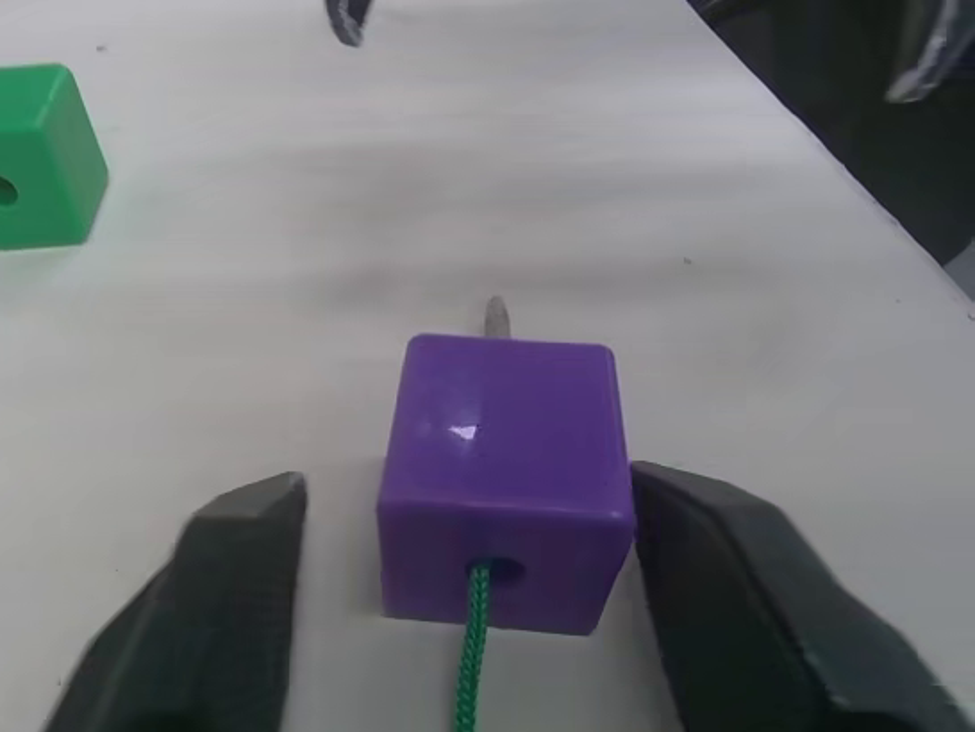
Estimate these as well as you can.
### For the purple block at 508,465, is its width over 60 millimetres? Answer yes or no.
No

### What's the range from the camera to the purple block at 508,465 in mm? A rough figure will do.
80 millimetres

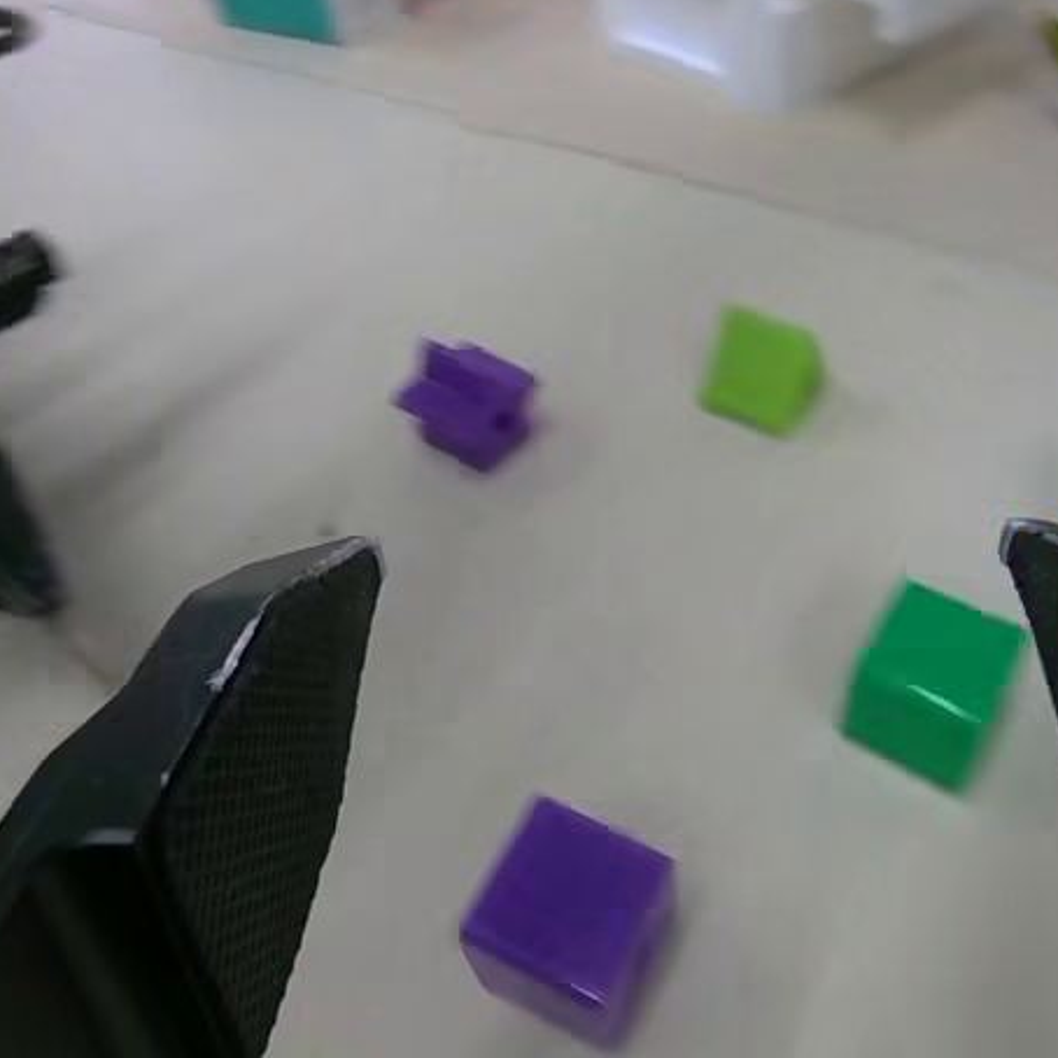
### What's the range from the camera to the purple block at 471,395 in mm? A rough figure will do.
265 millimetres

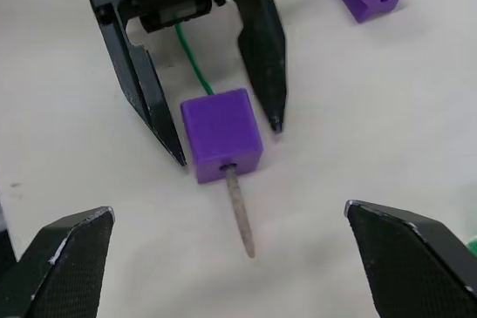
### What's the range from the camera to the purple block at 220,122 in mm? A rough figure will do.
141 millimetres

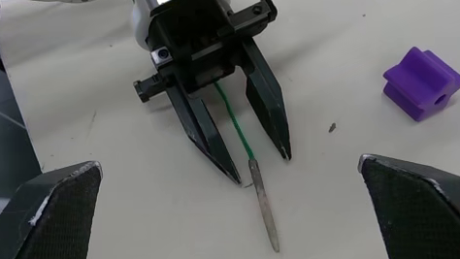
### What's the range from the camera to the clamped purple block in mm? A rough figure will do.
213 millimetres

